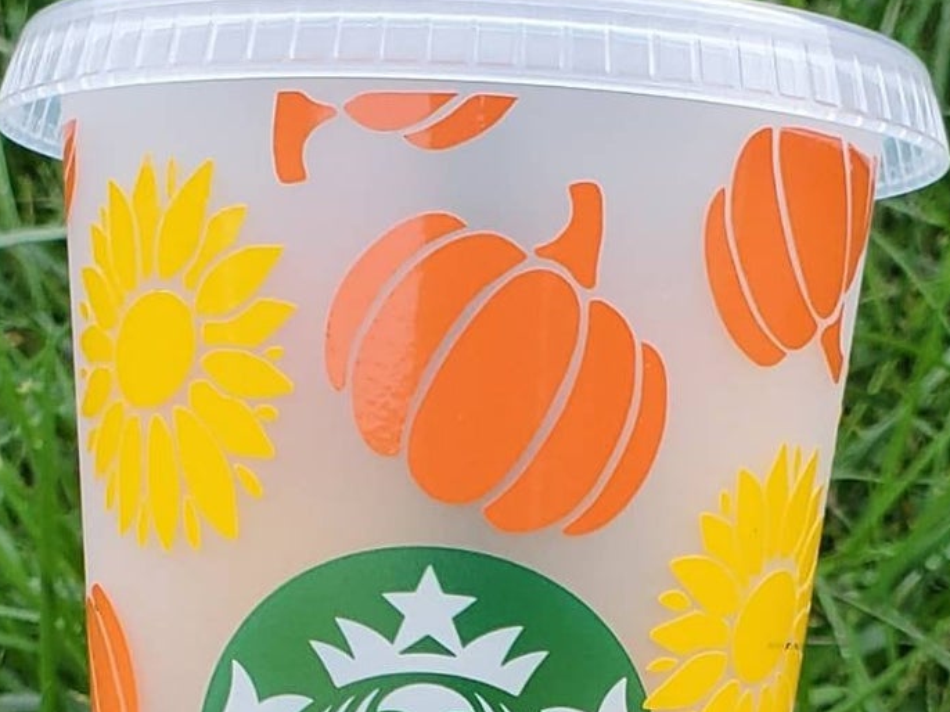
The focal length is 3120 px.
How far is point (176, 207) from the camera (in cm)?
33.3
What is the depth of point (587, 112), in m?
0.322
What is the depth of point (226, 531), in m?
0.331
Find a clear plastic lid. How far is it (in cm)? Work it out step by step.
Pixel: (478, 46)
Edges: (29, 22), (925, 78)
Span in the image = √((925 - 29)² + (78 - 22)²) = 898 px
Real span ≈ 9.4 cm
Distance = focal length × real span / span in the image = 3120 × 9.4 / 898 = 32.7 cm
